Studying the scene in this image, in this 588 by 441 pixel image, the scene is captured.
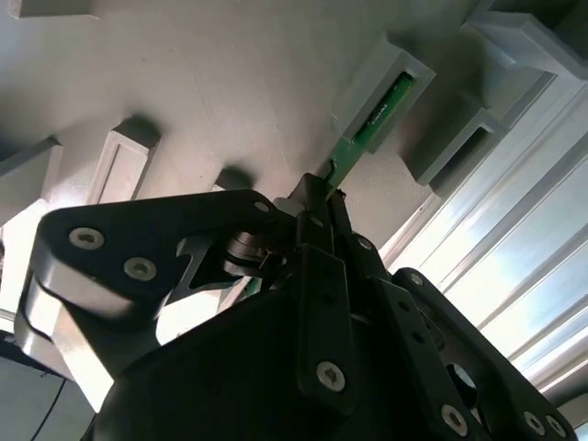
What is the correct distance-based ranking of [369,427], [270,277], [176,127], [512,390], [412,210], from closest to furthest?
[369,427]
[512,390]
[270,277]
[176,127]
[412,210]

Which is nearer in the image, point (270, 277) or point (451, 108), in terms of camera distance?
point (270, 277)

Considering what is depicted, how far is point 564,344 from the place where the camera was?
0.759 feet

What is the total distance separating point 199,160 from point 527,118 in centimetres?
14.7

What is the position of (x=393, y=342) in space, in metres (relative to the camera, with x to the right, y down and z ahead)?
(0.023, 0.028, 0.083)

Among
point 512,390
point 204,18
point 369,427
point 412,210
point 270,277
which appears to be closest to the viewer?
point 369,427

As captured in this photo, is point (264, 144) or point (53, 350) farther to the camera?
point (264, 144)

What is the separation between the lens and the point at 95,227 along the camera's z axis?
0.258 ft

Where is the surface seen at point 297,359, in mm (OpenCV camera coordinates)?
(1, 26, 66)

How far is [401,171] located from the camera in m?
0.166

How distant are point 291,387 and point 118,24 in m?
0.144

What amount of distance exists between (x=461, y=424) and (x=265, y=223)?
7.3cm

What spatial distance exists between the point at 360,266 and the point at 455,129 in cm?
6.7

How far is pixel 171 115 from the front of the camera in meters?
0.155

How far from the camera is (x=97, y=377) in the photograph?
66 millimetres

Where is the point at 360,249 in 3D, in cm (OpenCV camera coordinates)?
(2.4, 1.1, 12.9)

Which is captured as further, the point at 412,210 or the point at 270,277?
the point at 412,210

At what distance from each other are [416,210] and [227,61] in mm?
113

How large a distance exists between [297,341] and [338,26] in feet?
0.386

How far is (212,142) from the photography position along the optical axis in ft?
0.529

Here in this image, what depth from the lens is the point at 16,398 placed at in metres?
1.267

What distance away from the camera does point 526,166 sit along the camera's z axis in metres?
0.169

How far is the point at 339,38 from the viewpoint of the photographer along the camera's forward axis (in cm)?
13.8
